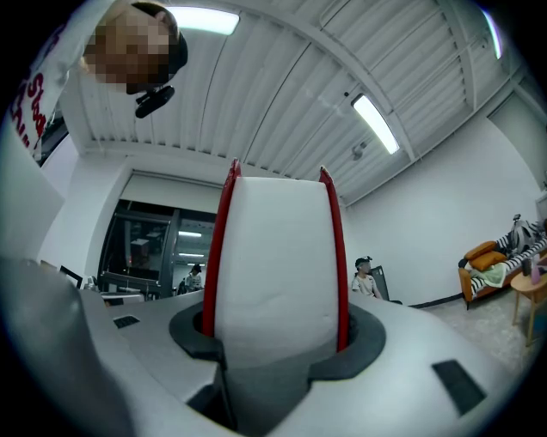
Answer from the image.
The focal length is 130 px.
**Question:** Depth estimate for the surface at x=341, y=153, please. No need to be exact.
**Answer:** Roughly 2.0 metres.

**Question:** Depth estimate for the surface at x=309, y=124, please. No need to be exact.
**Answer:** Roughly 1.5 metres.

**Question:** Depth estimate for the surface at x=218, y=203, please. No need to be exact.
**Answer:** Roughly 1.9 metres.

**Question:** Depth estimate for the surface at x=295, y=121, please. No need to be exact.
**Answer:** Roughly 1.5 metres.

